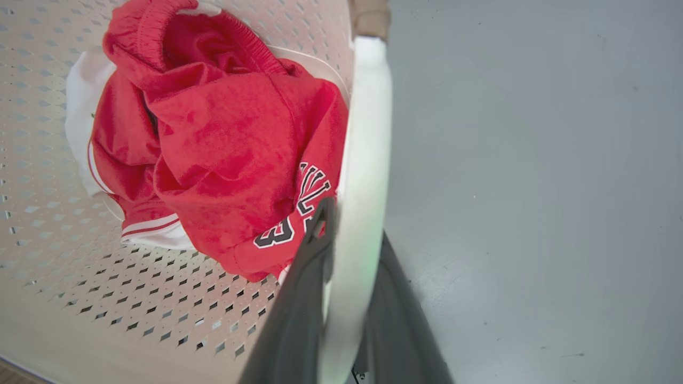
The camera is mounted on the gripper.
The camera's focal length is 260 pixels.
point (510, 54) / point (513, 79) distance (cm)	4.0
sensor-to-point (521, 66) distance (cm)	43.1
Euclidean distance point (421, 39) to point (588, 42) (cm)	27.0
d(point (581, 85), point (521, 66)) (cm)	10.4
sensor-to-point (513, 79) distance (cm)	43.4
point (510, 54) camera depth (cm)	43.1
